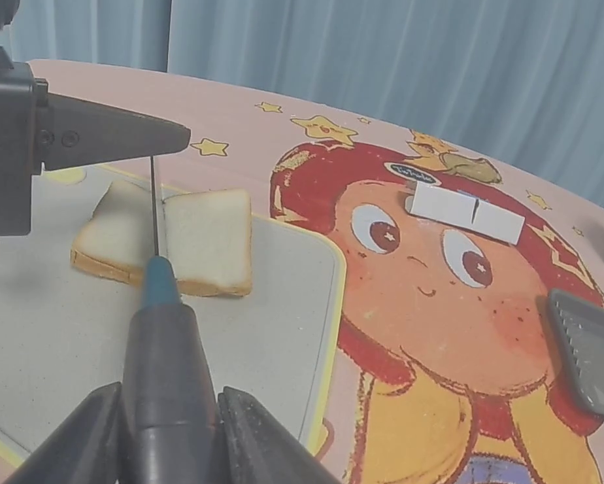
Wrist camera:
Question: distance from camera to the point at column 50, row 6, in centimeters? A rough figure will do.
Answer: 76 centimeters

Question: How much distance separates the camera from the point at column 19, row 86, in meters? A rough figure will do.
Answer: 0.06 meters

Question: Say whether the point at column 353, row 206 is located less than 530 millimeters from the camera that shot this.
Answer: Yep

